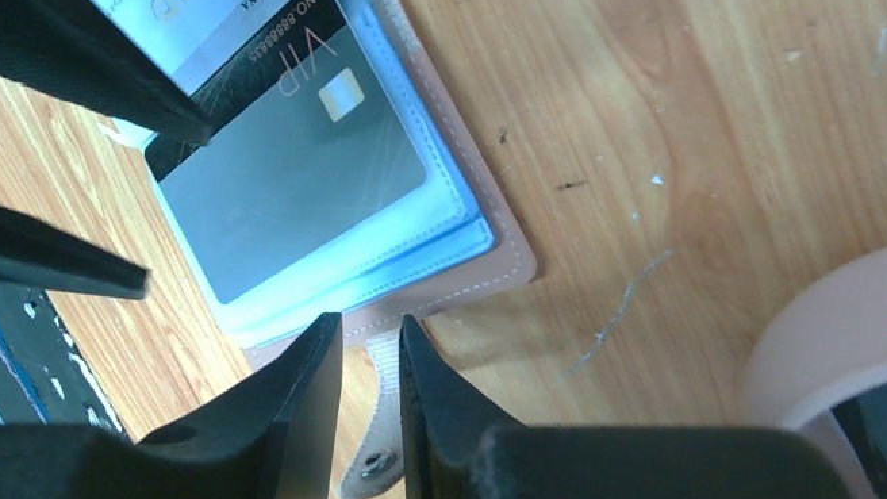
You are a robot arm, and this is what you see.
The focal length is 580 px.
Question: How far are the fingers' ends from the black credit card near (x=304, y=164)?
Answer: 4.4 centimetres

